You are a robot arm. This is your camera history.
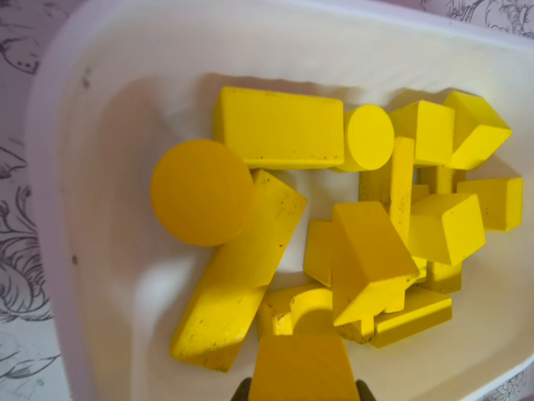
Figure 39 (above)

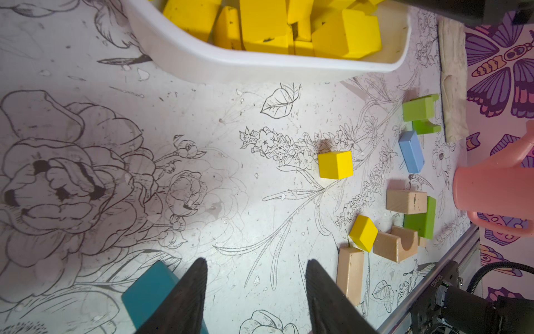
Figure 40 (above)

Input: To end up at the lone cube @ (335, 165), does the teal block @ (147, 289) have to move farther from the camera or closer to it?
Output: farther
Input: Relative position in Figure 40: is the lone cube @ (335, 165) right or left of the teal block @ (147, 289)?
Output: right
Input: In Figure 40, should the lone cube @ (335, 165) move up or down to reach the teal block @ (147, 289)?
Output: down
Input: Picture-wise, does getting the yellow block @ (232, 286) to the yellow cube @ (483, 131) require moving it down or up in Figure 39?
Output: up
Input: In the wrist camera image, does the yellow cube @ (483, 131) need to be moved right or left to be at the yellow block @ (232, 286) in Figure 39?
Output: left
